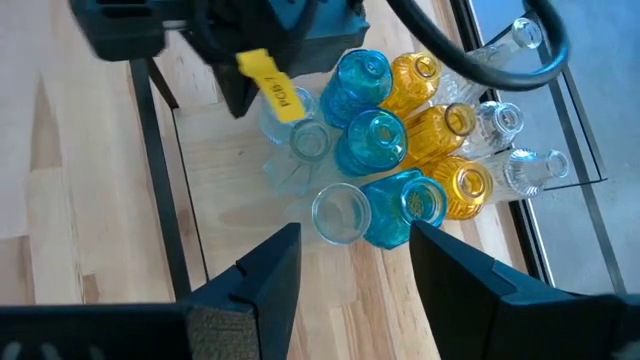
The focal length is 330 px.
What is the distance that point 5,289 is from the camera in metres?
0.336

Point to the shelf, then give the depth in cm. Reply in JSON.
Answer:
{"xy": [225, 190], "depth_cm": 36.6}

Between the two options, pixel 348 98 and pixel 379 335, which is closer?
pixel 348 98

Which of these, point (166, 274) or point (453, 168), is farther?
point (166, 274)

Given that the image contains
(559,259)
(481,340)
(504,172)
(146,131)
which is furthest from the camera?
(559,259)

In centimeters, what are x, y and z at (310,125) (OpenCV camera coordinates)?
(-1.3, -4.6, 27.2)

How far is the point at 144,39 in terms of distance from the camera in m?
0.161

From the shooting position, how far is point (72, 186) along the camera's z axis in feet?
1.206

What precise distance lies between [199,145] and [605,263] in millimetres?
2035

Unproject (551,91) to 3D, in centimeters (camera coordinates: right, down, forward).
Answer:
(120.4, -47.4, 171.9)

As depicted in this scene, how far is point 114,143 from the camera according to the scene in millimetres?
386

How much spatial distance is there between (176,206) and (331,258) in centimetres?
20.3

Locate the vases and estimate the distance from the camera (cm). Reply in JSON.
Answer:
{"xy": [385, 165], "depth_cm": 32.8}

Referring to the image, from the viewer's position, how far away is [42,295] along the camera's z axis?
34.3cm

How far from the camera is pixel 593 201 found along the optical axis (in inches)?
65.40

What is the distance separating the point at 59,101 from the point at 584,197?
208.3 cm

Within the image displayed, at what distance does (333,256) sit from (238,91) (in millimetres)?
263

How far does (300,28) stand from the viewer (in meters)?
0.149

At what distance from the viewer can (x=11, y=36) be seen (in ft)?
1.244
